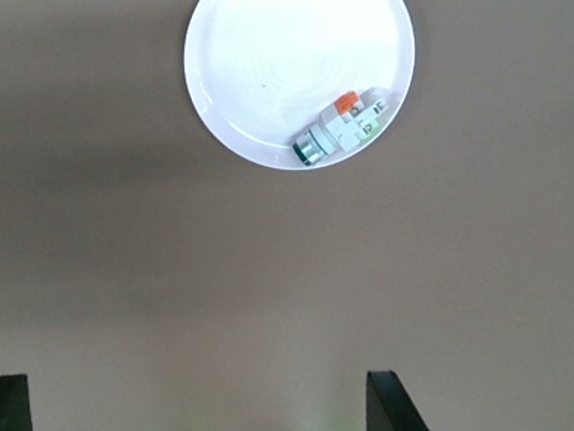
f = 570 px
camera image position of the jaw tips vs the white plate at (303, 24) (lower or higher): lower
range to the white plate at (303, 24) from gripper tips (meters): 0.356
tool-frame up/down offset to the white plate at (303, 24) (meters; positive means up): 0.146
